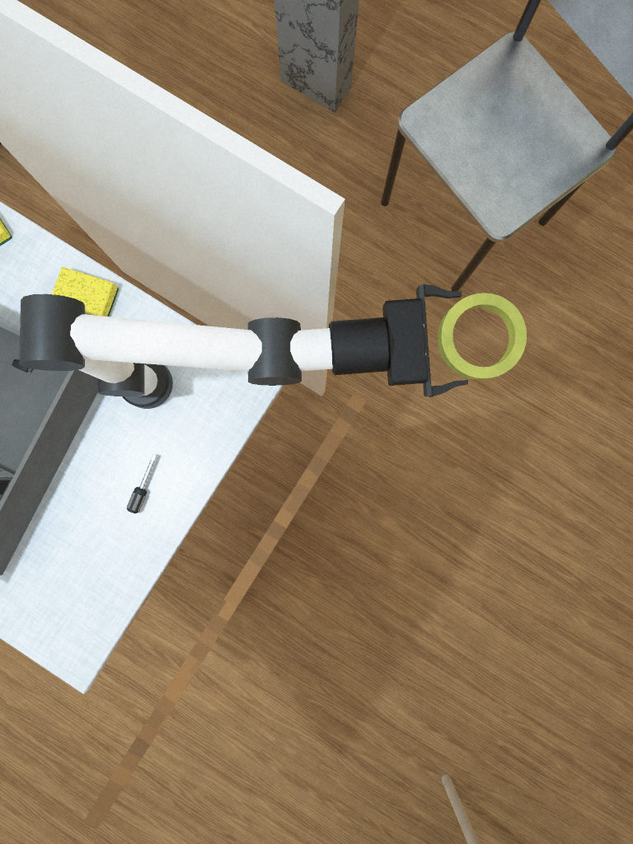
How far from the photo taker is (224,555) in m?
1.874

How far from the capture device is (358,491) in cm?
189.3

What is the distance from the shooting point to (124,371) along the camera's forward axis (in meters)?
0.819

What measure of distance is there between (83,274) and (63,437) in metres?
0.281

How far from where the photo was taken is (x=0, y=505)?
875 mm

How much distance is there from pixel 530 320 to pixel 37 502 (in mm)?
1595

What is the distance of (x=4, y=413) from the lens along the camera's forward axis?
1.005 meters

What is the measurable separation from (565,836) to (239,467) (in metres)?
1.520

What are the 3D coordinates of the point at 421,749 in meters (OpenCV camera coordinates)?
(0.327, 1.021, 1.821)

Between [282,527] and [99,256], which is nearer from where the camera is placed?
[282,527]

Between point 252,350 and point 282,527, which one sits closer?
point 252,350

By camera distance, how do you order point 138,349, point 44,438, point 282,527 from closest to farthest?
point 138,349 → point 282,527 → point 44,438

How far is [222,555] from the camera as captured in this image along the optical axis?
187.5cm

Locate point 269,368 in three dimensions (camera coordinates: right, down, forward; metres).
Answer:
(-0.055, -0.063, 0.688)

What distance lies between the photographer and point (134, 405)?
98.0cm

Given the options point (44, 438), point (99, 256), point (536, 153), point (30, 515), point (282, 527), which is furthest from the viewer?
point (99, 256)

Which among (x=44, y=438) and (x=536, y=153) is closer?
(x=44, y=438)

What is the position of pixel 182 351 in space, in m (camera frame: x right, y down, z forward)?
(-0.153, -0.081, 0.670)

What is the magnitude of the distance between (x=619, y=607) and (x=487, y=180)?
1367 mm

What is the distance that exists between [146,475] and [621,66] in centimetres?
138.7

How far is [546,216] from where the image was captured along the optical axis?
1.918 meters

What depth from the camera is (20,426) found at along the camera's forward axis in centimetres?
100.3

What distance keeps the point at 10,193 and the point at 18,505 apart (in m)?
1.508
